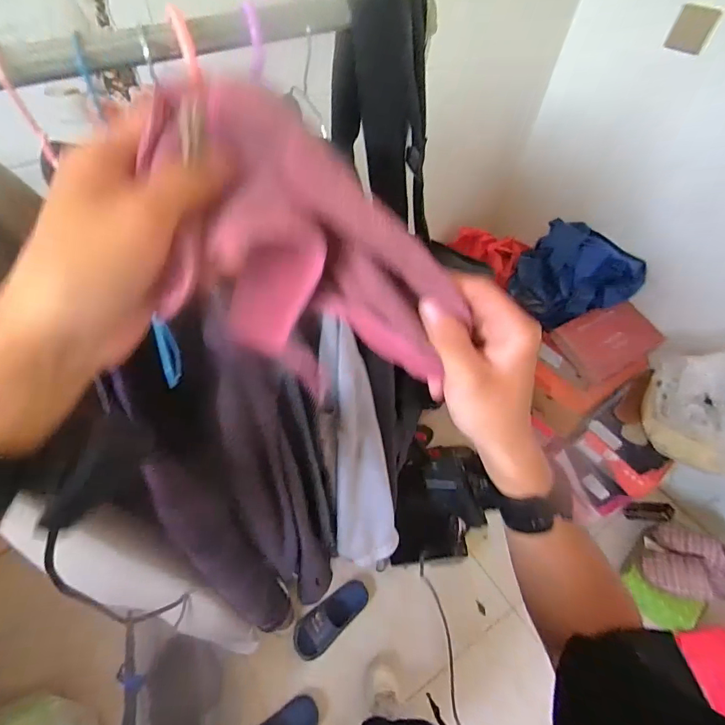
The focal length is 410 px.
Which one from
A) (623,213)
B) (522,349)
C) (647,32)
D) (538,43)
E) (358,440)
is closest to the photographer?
(522,349)

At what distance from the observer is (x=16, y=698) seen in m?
1.098

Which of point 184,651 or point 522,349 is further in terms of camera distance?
point 184,651

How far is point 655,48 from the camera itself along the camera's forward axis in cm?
119.2

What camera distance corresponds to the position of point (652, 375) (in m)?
1.268

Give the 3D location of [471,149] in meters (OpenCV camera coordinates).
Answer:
(0.433, -0.870, 1.703)

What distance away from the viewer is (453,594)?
1.243 m

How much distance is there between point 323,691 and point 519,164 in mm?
1889

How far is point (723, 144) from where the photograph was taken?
1.318 meters

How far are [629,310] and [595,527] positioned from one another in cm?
70.7

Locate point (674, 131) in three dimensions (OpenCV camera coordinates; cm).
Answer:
(100.9, -75.8, 142.5)

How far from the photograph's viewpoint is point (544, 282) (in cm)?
134.7

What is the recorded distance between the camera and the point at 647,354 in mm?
1333

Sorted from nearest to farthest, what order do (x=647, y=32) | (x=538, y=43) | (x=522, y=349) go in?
(x=522, y=349) → (x=647, y=32) → (x=538, y=43)

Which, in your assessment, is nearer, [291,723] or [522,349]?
[522,349]

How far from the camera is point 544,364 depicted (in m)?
1.398

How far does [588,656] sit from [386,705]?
1.051 meters

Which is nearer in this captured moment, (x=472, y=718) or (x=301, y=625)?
(x=472, y=718)

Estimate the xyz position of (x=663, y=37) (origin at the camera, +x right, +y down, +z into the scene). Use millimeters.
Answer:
(797, -875, 1159)

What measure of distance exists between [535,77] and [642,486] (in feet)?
4.486

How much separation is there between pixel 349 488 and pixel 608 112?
1.457 metres

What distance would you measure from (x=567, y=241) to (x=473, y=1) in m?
0.895

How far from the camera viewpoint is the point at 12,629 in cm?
110.6
